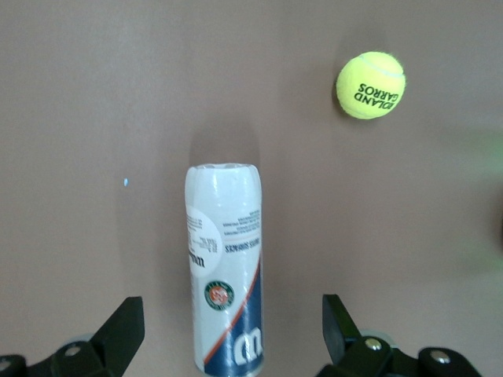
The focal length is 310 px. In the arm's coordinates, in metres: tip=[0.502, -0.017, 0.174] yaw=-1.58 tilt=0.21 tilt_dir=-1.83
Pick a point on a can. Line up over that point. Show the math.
Can: at (222, 192)
Where the gripper would land: (214, 236)
Error right in the image ~ 0.009 m
Error up in the image ~ 0.039 m
Image right, in the arm's axes = (cos(yaw), sin(yaw)) = (cos(-1.58), sin(-1.58)) = (-0.009, -1.000)
Image up, in the arm's axes = (-sin(yaw), cos(yaw)) = (1.000, -0.009)
Move = error right * image right + error up * image up = 0.009 * (-0.009, -1.000) + 0.039 * (1.000, -0.009) = (0.039, -0.009) m
Goal = tip + move = (0.502, -0.017) + (0.039, -0.009) = (0.541, -0.026) m
Length of the move = sqrt(0.039**2 + (-0.009)**2) = 0.040 m
Already lined up (within 0.02 m)? 0.040 >= 0.02, so no
